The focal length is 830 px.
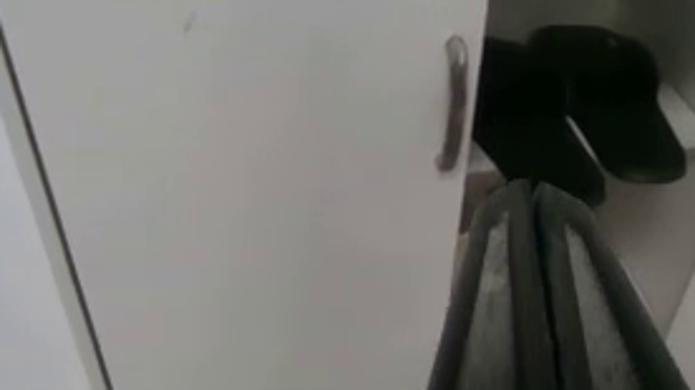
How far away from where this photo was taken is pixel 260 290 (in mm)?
556

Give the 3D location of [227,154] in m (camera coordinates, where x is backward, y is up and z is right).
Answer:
(-0.480, 0.022, -0.065)

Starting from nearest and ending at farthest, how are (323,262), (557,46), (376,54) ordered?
(376,54) → (323,262) → (557,46)

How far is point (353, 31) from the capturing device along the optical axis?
44.9 cm

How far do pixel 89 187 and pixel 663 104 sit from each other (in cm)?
48.8

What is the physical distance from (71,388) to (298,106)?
69.2 centimetres

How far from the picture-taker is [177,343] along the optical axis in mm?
568

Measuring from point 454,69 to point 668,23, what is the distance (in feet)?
1.16

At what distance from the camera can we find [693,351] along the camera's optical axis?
2.390ft

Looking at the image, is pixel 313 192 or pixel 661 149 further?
pixel 661 149

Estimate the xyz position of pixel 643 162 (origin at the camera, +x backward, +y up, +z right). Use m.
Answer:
(-0.624, 0.026, 0.232)

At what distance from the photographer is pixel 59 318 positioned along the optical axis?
94.8 centimetres

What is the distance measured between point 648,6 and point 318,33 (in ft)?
1.47

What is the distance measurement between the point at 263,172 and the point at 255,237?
5.1 cm

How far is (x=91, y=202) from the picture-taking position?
0.48m

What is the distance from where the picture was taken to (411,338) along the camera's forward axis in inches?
24.84

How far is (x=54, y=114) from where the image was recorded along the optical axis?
0.44 m

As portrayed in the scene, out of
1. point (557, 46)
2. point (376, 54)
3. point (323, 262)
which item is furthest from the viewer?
point (557, 46)

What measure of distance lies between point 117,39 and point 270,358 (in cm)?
27.1

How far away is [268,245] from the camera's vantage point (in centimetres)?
53.3

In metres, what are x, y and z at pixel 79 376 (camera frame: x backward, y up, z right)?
(-1.018, -0.216, -0.313)

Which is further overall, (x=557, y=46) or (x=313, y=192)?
(x=557, y=46)

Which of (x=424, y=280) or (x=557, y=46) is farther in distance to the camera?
(x=557, y=46)
